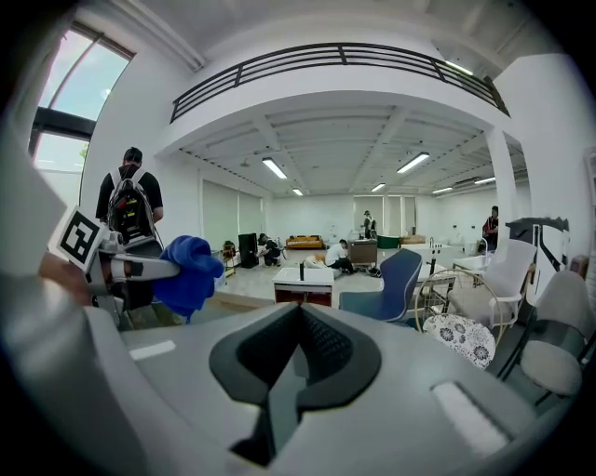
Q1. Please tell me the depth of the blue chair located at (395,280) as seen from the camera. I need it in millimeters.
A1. Estimated at 835 mm.

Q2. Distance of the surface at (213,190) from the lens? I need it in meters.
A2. The depth is 3.415 m.

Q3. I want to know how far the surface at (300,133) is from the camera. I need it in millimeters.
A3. Close to 2128 mm.

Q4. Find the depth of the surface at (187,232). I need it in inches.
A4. Roughly 103.3 in.

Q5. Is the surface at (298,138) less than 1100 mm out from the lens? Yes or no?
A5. no

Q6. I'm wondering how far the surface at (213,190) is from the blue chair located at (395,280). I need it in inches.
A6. Approximately 167.3 in.

